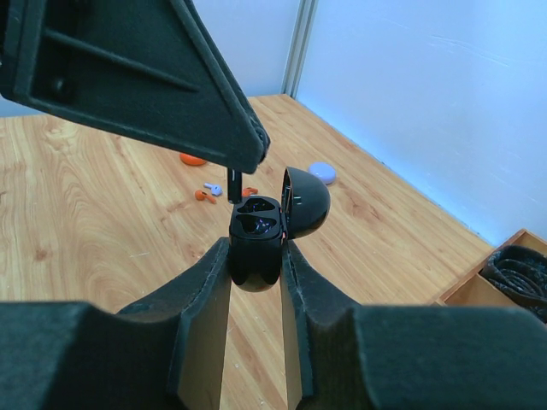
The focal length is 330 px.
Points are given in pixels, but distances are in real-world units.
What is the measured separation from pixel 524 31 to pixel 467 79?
91 mm

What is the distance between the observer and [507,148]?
51.2cm

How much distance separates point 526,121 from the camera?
1.585ft

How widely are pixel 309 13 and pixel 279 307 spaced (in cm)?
69.5

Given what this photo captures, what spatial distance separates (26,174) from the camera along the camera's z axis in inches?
18.31

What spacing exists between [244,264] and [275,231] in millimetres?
16

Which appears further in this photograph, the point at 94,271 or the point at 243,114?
the point at 94,271

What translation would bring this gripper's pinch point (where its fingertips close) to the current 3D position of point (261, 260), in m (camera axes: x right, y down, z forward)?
(0.003, 0.002, -0.028)

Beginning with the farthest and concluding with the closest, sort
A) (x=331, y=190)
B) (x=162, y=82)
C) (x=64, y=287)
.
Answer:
(x=331, y=190), (x=64, y=287), (x=162, y=82)

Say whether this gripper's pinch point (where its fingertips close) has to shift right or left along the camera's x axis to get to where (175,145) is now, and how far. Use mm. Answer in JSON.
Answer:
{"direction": "left", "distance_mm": 29}

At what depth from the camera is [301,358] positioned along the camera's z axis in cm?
6.0

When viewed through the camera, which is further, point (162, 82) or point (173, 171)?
point (173, 171)

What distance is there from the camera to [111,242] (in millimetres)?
402

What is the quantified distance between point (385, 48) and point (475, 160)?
27.3 centimetres

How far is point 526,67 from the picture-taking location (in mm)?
469

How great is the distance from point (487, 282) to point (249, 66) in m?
0.664

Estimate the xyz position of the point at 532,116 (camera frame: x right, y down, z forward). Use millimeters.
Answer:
(379, -125, 476)

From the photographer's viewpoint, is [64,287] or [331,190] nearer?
[64,287]

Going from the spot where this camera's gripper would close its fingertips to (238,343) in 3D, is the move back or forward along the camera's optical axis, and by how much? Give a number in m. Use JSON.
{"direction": "forward", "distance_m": 0.185}

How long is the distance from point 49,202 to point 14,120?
9.50 inches

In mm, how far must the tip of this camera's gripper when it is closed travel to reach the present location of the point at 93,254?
311

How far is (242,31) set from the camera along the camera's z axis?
73.7 centimetres

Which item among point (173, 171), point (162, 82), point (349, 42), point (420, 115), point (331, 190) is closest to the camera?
point (162, 82)

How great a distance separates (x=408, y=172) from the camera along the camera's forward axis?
667 mm

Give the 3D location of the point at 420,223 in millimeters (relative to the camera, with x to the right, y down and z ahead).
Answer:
(246, 34, 547)

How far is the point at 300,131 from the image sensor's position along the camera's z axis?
72.5 cm

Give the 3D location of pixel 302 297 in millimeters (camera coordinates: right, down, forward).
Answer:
(8, 24, 83)
